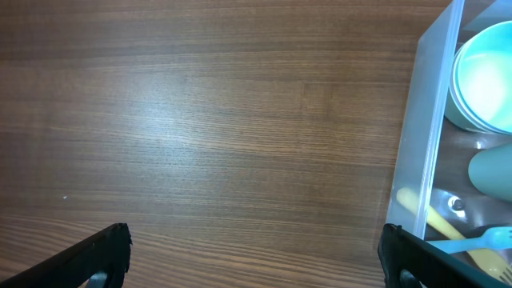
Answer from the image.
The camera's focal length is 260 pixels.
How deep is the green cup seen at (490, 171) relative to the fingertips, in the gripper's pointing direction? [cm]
17 centimeters along the approach axis.
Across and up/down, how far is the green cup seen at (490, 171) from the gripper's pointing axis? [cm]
Move 25 centimeters to the right and 8 centimeters down.
